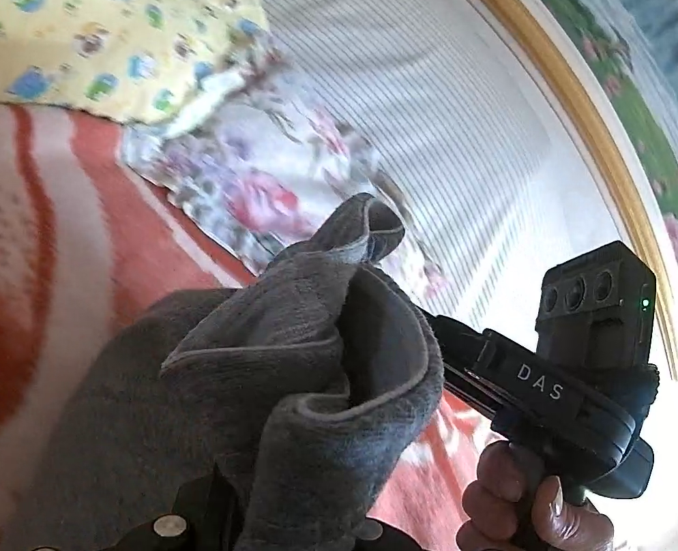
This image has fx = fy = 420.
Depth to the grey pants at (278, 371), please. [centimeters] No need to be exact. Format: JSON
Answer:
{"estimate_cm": 9}
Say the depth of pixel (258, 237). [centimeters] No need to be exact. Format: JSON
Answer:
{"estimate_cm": 45}
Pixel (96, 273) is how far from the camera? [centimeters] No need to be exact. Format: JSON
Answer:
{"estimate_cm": 26}
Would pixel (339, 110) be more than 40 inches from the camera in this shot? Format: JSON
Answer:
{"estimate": false}
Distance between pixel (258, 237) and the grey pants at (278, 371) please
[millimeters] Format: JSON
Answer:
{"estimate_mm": 380}
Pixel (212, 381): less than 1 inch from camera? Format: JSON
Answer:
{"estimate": false}
